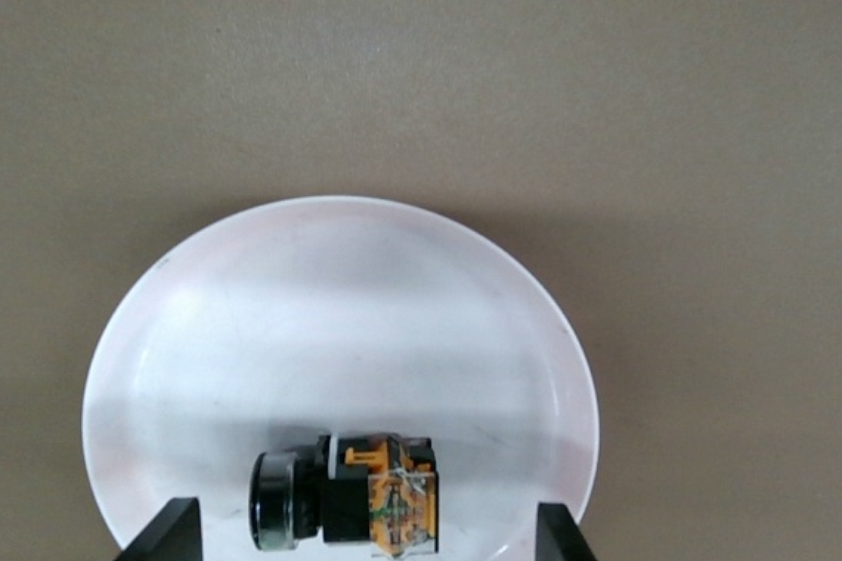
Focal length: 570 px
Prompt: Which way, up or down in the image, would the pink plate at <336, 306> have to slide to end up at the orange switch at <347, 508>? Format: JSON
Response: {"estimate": "down"}

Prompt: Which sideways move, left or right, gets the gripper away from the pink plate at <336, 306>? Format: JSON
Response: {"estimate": "right"}

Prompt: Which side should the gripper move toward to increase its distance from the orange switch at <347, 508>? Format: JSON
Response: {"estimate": "right"}

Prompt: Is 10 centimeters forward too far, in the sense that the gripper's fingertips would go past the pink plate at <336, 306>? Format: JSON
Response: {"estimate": true}

